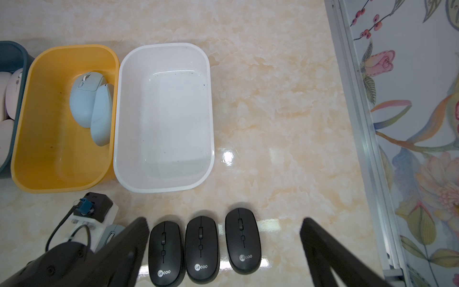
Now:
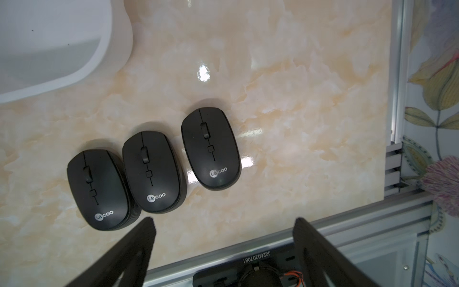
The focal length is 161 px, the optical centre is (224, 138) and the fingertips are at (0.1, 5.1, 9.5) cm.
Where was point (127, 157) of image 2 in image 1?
[189, 231]
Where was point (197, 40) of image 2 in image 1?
[242, 168]
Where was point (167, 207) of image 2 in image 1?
[205, 279]
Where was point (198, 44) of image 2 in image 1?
[242, 170]
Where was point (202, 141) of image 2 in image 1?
[238, 231]
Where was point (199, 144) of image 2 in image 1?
[235, 233]
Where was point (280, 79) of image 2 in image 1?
[290, 198]
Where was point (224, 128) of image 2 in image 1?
[253, 225]
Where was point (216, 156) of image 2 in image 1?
[245, 244]
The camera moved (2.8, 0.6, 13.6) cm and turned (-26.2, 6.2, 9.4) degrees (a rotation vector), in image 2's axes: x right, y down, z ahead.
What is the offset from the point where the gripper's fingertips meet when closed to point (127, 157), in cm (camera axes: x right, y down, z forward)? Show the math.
In image 1: (189, 231)
Lens distortion: small
Corrected for the turn = (189, 231) rotated by (26.2, -6.2, -9.4) degrees = (185, 155)
Parallax in x = 185 - 127 = 58 px
Pixels from centre = 185 - 224 = -39 px
Depth = (focal length * move right - pixels from centre * move ahead) / parallax = (161 * 2.8 - (-39) * 13.6) / 58 = (450.8 - (-530.4)) / 58 = 981.2 / 58 = 16.9 cm
Right of the camera = (x - centre x) * depth / focal length = (127 - 224) * 16.9 / 161 = -10.2 cm
Down from the camera = (y - centre y) * depth / focal length = (157 - 138) * 16.9 / 161 = 2.0 cm
From the fingertips = (right, down, depth) - fingertips = (-10.2, 2.0, 16.9) - (0.1, 5.1, 9.5) = (-10.3, -3.1, 7.4) cm
Between the fingers? no
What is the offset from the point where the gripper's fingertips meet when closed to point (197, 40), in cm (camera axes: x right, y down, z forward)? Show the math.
In image 1: (242, 168)
Lens distortion: small, but non-square pixels can throw off triangulation
Depth by eye ≈ 17.6 cm
Right of the camera ≈ -2.9 cm
Down from the camera ≈ -10.0 cm
From the fingertips = (right, down, depth) - fingertips = (-2.9, -10.0, 17.6) - (0.1, 5.1, 9.5) = (-3.0, -15.1, 8.1) cm
Between the fingers? no
